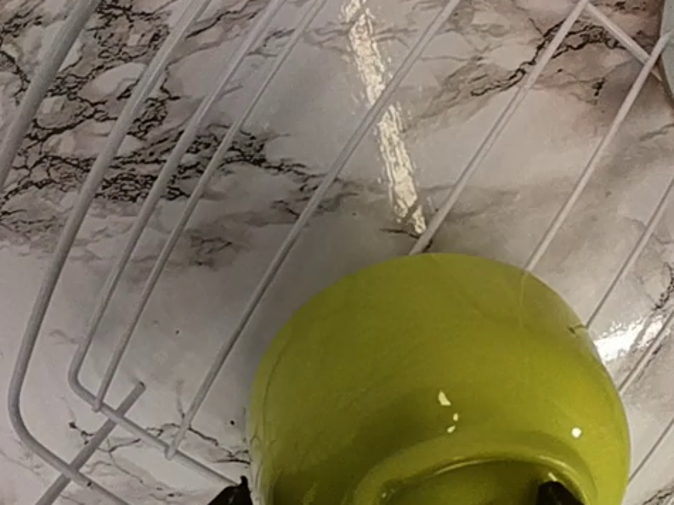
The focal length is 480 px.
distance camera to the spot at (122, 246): 0.157 m
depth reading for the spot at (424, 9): 0.143 m
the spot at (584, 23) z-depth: 0.141 m
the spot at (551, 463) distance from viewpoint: 0.081 m
